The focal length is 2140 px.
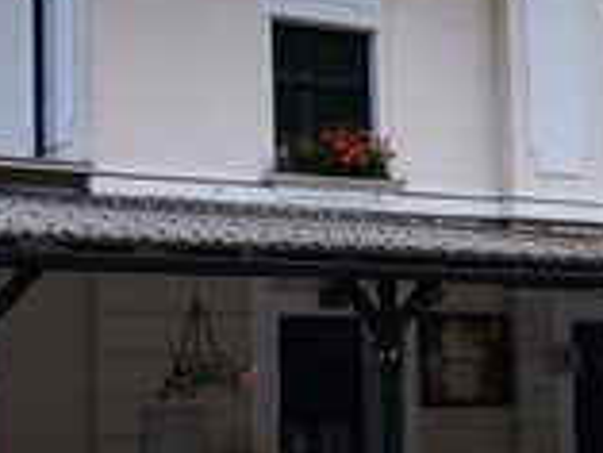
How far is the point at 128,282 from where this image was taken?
16112 mm

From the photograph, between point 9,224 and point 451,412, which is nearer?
point 9,224

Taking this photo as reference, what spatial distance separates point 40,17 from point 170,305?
7.98 ft

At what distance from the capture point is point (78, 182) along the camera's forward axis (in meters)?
15.9

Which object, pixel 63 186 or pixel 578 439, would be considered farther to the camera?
pixel 578 439

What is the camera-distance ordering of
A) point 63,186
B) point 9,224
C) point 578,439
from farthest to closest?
point 578,439, point 63,186, point 9,224

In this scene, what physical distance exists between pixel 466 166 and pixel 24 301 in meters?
4.46

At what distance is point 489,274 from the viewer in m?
14.8

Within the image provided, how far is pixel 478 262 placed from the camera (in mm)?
14768

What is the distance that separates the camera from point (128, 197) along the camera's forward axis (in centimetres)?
1602

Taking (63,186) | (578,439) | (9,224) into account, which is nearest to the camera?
(9,224)

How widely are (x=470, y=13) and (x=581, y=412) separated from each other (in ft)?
12.3

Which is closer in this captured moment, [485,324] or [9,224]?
[9,224]

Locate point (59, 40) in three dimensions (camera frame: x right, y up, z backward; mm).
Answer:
(-1828, 1414, -16398)

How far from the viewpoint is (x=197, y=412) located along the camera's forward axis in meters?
16.5

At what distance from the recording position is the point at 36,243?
491 inches

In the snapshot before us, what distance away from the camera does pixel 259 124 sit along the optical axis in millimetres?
17125

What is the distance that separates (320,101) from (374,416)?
265 cm

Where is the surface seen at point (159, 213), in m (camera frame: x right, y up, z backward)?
(-0.97, 0.09, -14.74)

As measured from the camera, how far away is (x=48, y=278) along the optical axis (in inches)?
623

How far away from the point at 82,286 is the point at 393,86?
139 inches

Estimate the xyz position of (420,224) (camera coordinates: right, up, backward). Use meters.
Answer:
(0.93, 0.02, -16.68)

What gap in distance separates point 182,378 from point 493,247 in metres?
2.40
